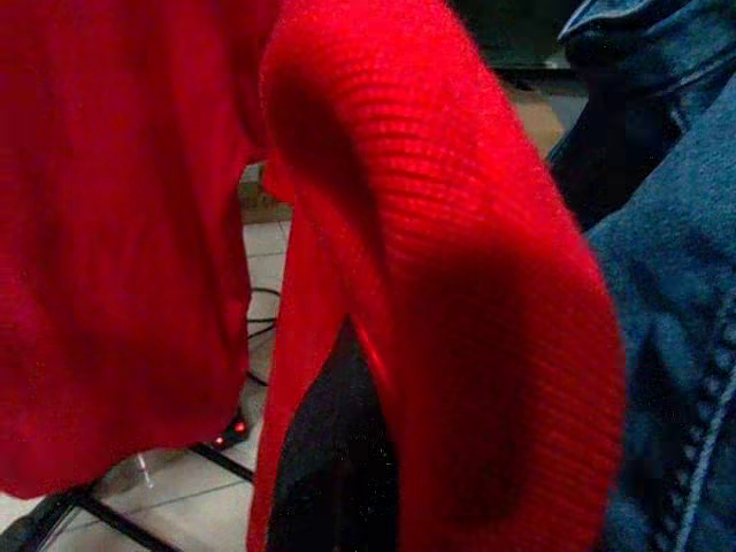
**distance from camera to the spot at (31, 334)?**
around 41.3 cm

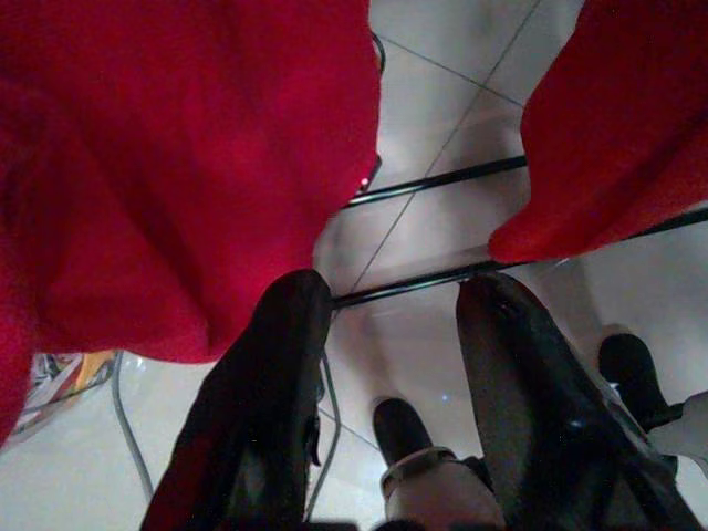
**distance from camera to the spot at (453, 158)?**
around 69.4 cm

